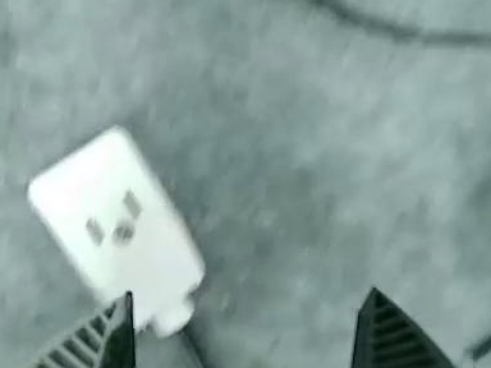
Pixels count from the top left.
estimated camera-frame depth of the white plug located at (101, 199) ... 6.1 inches.
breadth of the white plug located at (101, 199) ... 1.2 inches.
